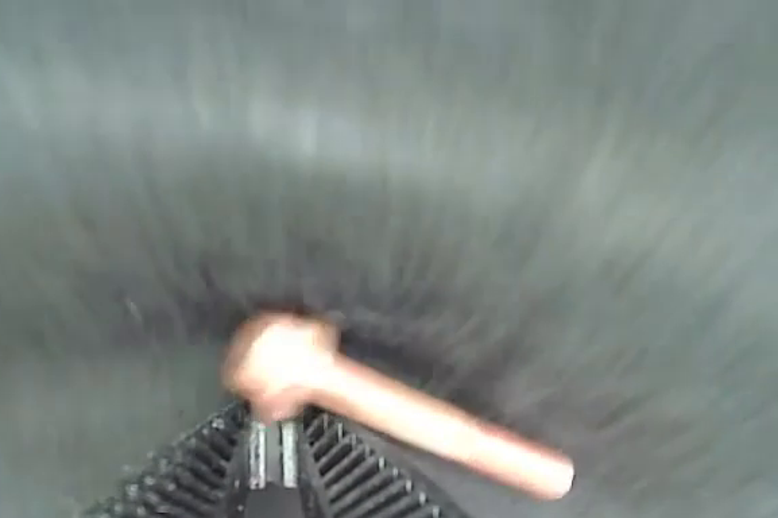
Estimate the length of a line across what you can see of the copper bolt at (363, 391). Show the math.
True size: about 6.5 cm
Endpoints: (225, 354), (517, 433)
Apparent size = sqrt((517 - 225)^2 + (433 - 354)^2) = 302 px
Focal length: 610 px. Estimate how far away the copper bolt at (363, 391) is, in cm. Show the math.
Depth = focal length * true size / apparent size = 610 * 6.5 / 302 = 13.1 cm
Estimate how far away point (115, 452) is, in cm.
12.9
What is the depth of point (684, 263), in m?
0.122
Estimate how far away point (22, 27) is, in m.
0.104
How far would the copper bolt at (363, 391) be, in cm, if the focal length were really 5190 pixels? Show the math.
Depth = focal length * true size / apparent size = 5190 * 6.5 / 302 = 111.7 cm
